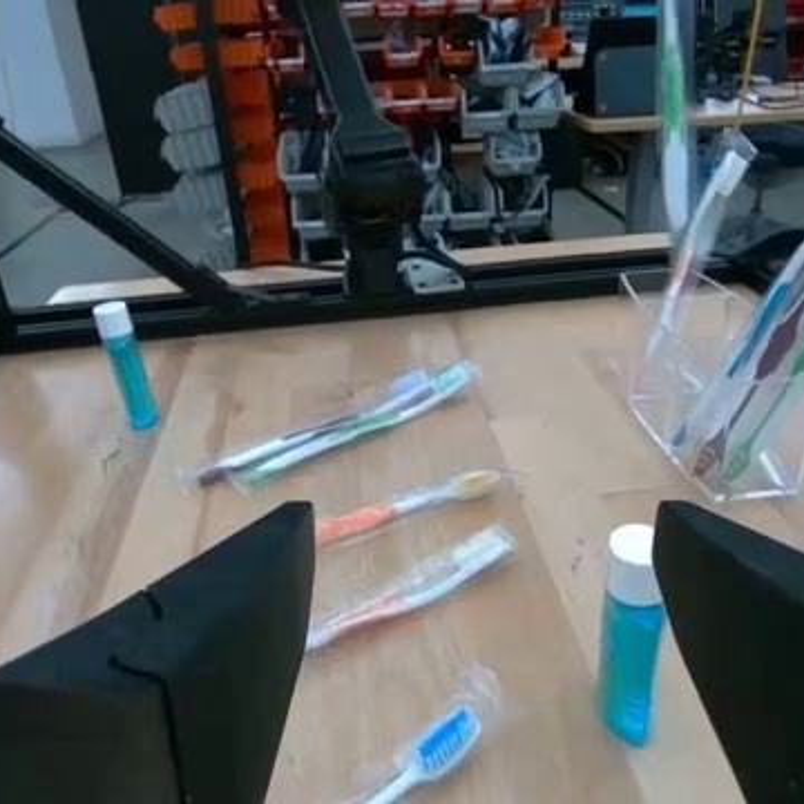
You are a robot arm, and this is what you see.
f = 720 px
the station @ 764,336 horizontal side vs hand: right
the station @ 764,336 depth estimate (inches): 15.1
